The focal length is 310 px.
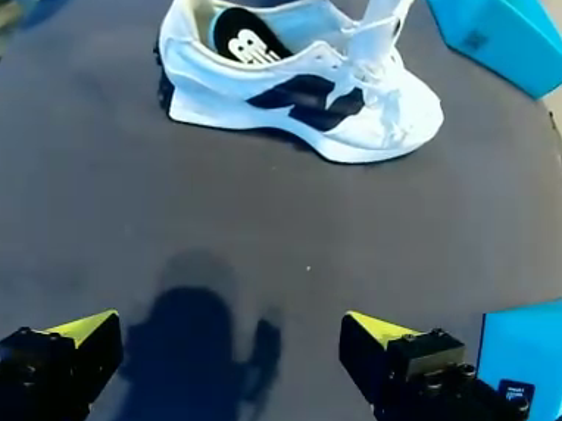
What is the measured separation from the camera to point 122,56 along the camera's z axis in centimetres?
27.6

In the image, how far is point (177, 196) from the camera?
25.8 centimetres

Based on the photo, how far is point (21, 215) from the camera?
8.47 inches

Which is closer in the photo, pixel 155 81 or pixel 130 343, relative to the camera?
pixel 130 343

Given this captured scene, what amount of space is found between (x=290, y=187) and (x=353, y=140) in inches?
2.94

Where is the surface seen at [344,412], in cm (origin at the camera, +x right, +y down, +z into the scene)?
(6.9, 19.4, 25.0)

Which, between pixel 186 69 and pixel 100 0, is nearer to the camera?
pixel 186 69

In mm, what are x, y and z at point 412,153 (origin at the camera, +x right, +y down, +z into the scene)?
(154, -64, 332)

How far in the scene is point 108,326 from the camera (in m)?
0.086

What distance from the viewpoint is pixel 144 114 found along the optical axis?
26.7 centimetres

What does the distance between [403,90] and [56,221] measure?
336 millimetres

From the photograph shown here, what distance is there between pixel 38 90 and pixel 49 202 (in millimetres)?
137

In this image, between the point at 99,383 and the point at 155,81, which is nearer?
the point at 99,383

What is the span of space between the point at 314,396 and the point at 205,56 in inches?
11.73

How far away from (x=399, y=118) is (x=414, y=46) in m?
0.216

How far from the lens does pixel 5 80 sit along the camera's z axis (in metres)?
0.233

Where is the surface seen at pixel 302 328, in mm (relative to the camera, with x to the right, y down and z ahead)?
(21, 104, 259)

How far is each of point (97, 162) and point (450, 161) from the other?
0.397 metres

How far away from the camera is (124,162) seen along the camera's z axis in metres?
0.253

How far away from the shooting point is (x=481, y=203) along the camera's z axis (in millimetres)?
347

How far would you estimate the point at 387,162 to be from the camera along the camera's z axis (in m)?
0.320

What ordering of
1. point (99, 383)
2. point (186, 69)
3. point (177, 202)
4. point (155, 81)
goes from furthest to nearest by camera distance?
point (155, 81) → point (177, 202) → point (186, 69) → point (99, 383)

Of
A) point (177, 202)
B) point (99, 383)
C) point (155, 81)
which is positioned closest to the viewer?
point (99, 383)
